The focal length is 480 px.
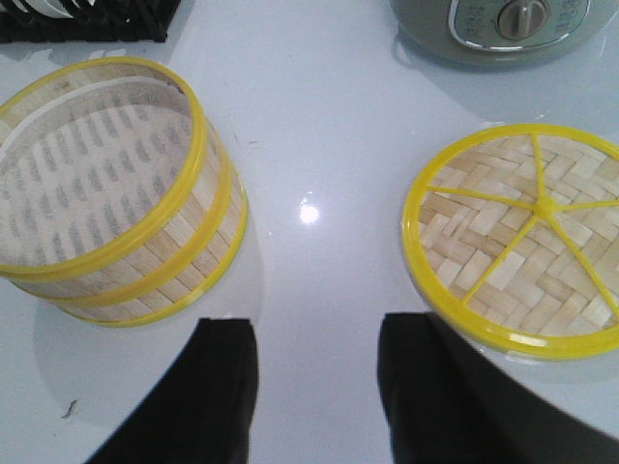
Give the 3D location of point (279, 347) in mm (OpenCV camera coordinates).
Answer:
(-24, 110, 413)

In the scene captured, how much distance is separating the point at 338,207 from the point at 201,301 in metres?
0.16

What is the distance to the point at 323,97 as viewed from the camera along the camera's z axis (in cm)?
54.5

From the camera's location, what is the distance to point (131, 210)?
0.39 meters

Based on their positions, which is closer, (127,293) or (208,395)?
(208,395)

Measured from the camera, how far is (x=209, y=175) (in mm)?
391

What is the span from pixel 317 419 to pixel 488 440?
0.33 metres

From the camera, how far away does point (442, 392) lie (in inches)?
3.31

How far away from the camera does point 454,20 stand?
1.510ft

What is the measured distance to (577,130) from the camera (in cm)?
44.5

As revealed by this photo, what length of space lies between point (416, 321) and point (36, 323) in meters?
0.47

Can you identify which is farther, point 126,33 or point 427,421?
point 126,33

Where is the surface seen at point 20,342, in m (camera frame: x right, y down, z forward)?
(-0.273, 0.116, 0.459)

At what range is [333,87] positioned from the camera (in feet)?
1.80

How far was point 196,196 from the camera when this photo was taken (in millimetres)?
375

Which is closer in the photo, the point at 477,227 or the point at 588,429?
the point at 588,429

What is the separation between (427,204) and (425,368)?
352mm
